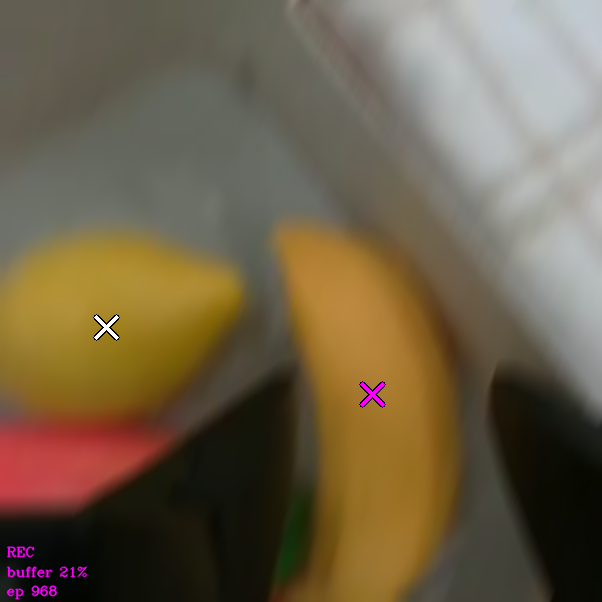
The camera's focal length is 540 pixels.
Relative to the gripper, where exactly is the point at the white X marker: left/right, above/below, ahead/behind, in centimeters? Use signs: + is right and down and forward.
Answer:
-5.9, -1.5, 0.3
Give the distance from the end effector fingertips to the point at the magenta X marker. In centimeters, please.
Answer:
0.8
